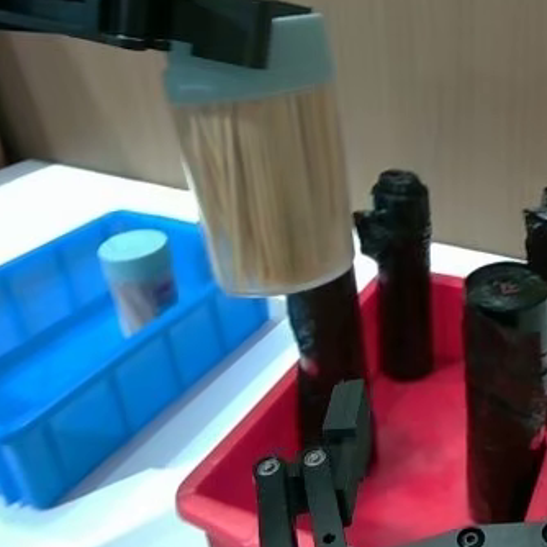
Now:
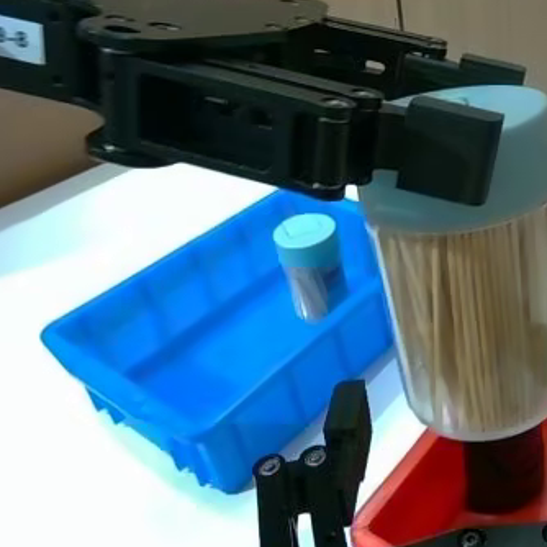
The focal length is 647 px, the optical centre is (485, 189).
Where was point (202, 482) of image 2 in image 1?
[10, 502]
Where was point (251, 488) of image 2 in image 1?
[69, 501]
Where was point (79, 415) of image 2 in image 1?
out of view
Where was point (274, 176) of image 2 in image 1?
[85, 32]
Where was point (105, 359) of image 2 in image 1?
out of view
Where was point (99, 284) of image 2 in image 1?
out of view
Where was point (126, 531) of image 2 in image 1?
out of view
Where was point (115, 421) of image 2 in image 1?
out of view
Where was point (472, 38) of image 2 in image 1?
hidden
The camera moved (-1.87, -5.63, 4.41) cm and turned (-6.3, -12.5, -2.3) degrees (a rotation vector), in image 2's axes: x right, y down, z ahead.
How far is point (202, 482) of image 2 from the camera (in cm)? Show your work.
Same point in image 1: (10, 502)
Lens distortion: too large to triangulate
Depth by eye ≈ 40.7 cm
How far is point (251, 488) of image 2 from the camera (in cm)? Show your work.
Same point in image 1: (69, 501)
Lens distortion: small
With the camera's turn undone = (69, 501) rotated by (6.3, 12.5, 2.3) degrees = (250, 379)
Shift in y = 379 − 488 = -109 px
Pixels from centre = 379 − 189 = 190 px
Depth = (focal length × move down − pixels from centre × move ahead) / shift = (647 × (-5.63) − 190 × 4.41) / (-109) = (-3642.61 − 837.9) / (-109) = -4480.51 / (-109) = 41.1 cm
